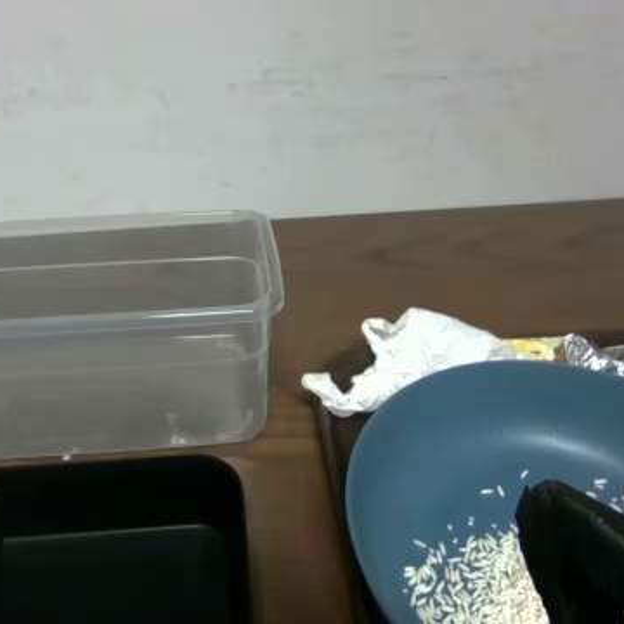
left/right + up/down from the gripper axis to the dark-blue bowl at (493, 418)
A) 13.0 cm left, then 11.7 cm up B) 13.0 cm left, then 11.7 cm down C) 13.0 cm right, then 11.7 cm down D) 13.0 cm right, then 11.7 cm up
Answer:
C
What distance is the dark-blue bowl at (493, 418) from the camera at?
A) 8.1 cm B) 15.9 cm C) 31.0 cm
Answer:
C
